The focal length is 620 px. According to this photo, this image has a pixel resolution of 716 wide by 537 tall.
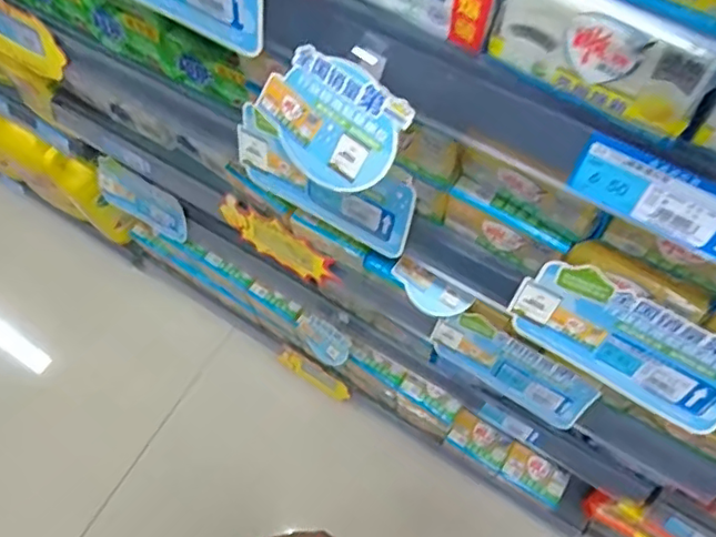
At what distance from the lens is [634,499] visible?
92.8 cm

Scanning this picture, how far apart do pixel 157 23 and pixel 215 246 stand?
1.940 feet

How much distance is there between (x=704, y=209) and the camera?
340 mm

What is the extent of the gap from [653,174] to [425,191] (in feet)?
0.728

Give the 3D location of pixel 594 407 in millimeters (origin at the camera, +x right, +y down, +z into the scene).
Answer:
(275, 162, 722)

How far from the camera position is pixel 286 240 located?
814 mm

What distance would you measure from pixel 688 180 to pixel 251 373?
4.088 feet

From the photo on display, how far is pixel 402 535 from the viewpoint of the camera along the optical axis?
4.794 feet

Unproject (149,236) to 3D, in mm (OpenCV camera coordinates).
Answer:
(-441, -67, 1311)

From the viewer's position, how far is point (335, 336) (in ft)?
3.376

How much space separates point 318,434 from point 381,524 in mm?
258

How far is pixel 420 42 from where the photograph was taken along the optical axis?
37.3 cm

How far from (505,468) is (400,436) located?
440 millimetres

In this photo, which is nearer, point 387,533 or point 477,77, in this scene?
point 477,77

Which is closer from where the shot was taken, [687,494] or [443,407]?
[687,494]

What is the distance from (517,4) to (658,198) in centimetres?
13.3

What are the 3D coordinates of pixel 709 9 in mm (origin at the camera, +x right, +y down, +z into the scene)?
(155, -114, 273)

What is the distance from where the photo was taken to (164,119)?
0.807 m

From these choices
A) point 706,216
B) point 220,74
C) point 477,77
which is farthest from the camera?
point 220,74

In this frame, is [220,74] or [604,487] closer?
[220,74]

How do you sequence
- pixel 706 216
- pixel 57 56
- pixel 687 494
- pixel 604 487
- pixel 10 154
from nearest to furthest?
pixel 706 216
pixel 57 56
pixel 687 494
pixel 604 487
pixel 10 154

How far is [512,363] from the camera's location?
74.0cm

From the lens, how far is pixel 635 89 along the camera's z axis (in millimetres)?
316
